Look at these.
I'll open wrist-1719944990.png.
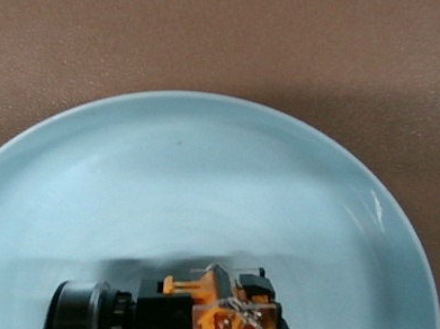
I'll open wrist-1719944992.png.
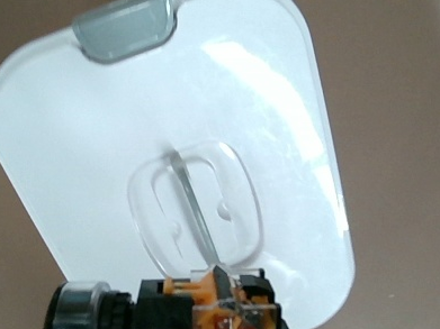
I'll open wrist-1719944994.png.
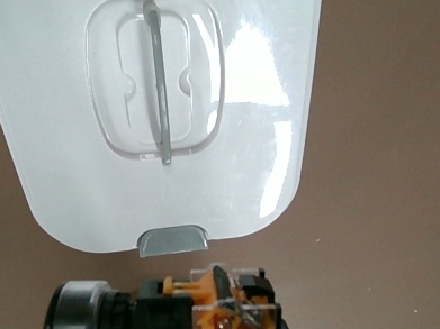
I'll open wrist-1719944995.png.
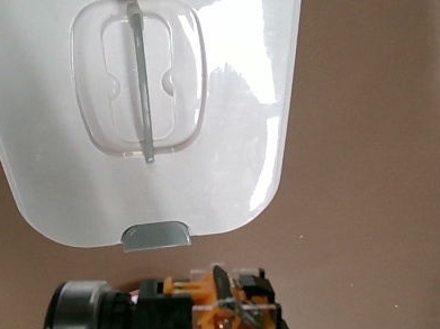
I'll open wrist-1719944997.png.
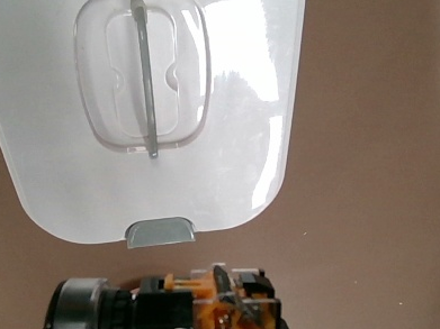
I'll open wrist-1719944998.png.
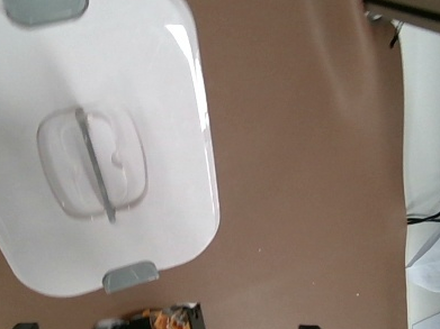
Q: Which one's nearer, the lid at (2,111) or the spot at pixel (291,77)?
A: lid at (2,111)
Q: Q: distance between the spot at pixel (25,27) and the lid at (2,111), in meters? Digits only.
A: 0.076
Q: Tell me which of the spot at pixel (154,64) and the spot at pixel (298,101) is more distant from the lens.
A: spot at pixel (298,101)
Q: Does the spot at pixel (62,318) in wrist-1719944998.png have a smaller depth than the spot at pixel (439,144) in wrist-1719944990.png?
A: no
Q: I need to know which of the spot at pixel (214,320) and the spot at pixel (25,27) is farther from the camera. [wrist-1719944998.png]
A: spot at pixel (214,320)
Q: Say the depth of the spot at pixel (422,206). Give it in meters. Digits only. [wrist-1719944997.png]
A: 0.670
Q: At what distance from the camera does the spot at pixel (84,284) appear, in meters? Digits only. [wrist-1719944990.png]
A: 0.131
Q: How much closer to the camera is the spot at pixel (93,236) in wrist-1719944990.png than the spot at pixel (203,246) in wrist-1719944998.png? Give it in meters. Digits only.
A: 0.361
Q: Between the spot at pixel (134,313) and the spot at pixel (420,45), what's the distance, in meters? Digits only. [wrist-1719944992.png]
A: 0.474
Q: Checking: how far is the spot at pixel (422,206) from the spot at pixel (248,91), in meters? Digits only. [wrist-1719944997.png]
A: 0.446
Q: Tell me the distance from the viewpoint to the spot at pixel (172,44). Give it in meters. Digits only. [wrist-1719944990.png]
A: 0.155
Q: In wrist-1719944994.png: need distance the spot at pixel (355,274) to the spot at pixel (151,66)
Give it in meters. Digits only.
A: 0.532
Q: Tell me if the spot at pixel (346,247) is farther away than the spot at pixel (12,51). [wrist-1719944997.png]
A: yes
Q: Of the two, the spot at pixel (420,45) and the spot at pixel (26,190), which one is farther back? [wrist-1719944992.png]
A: spot at pixel (420,45)
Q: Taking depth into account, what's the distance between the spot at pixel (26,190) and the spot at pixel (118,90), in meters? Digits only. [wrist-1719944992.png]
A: 0.101
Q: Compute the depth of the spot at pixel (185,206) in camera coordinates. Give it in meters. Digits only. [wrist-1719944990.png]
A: 0.155
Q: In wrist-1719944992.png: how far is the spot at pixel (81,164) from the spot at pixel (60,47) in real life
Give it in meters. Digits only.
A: 0.082
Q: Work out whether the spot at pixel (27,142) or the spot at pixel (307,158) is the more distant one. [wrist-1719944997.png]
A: spot at pixel (307,158)
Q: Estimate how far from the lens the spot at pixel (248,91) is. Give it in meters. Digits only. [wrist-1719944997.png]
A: 0.348
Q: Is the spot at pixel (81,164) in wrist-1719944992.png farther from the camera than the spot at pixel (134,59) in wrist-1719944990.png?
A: yes
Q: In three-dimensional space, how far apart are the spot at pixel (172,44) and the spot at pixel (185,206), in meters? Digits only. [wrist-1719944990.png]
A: 0.058
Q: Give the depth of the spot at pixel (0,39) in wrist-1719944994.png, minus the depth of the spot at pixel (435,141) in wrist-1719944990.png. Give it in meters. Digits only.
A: 0.117
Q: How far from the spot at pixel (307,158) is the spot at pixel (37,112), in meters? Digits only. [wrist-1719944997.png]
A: 0.362
